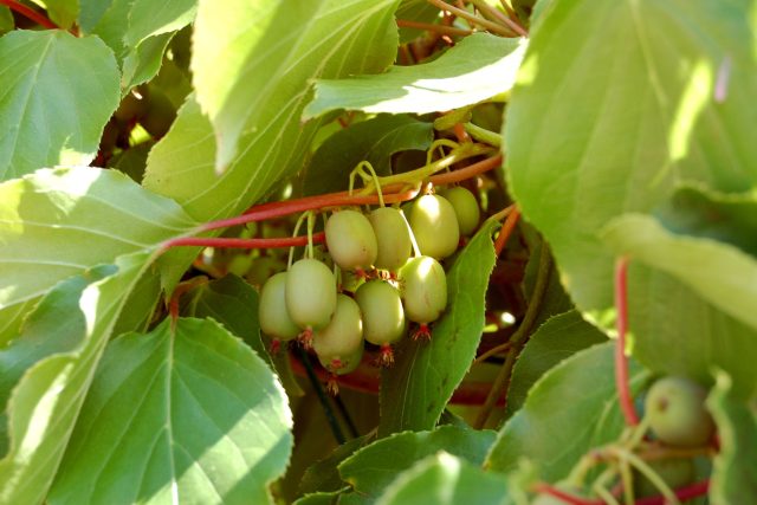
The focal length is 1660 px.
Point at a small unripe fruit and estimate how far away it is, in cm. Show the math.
Pixel: (340, 332)
Opposite edges: (327, 361), (354, 300)
Apparent size = √((354 − 327)² + (361 − 300)²) = 67 px
Physical size ≈ 2.4 cm
Distance = focal length × physical size ÷ apparent size = 1660 × 2.4 ÷ 67 = 59.5 cm
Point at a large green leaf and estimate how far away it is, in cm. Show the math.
Pixel: (428, 81)
Opposite edges: (305, 109), (521, 59)
Apparent size = √((521 − 305)² + (109 − 59)²) = 222 px
Physical size ≈ 7.7 cm
Distance = focal length × physical size ÷ apparent size = 1660 × 7.7 ÷ 222 = 57.6 cm
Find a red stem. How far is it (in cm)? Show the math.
Pixel: (621, 343)
Opposite edges: (619, 258), (626, 423)
Apparent size = √((626 − 619)² + (423 − 258)²) = 165 px
Physical size ≈ 4.6 cm
Distance = focal length × physical size ÷ apparent size = 1660 × 4.6 ÷ 165 = 46.3 cm
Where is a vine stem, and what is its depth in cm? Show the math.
Pixel: (518, 340)
Opposite edges: (480, 427), (549, 252)
Apparent size = √((549 − 480)² + (427 − 252)²) = 188 px
Physical size ≈ 7.5 cm
Distance = focal length × physical size ÷ apparent size = 1660 × 7.5 ÷ 188 = 66.2 cm
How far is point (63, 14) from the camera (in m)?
0.701
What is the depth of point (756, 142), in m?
0.468
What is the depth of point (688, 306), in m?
0.468
